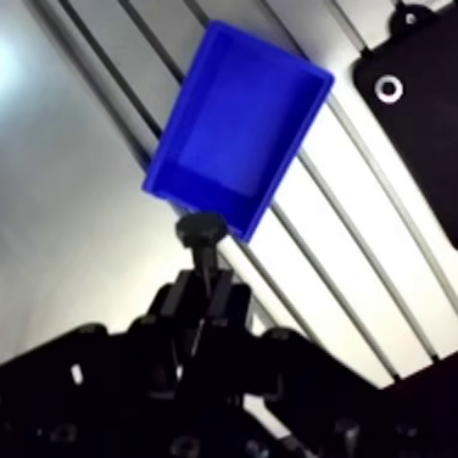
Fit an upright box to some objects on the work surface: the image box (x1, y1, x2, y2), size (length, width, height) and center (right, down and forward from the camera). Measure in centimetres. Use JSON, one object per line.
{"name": "blue plastic bin", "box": [143, 22, 334, 241], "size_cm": [16.1, 10.4, 6.3], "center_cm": [0.6, -8.0, 38.9]}

